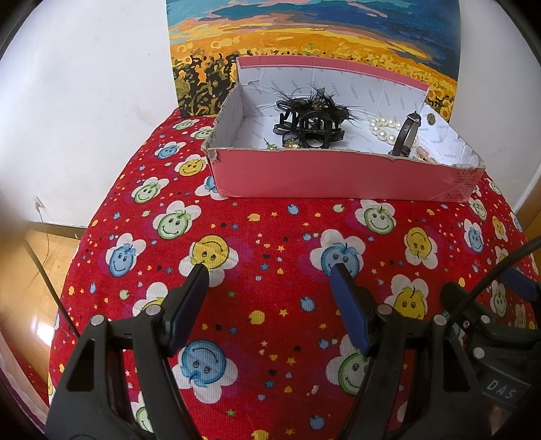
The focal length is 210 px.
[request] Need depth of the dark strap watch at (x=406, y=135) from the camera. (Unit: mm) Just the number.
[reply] 146
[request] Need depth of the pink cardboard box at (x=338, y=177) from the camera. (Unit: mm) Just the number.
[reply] 144
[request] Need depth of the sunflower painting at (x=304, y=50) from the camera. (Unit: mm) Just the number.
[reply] 220
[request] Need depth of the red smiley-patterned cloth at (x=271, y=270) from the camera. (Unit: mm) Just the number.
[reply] 128
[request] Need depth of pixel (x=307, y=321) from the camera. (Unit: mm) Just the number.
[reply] 106
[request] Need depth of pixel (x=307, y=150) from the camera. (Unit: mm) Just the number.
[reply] 127
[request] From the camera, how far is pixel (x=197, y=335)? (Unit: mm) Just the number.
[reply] 101
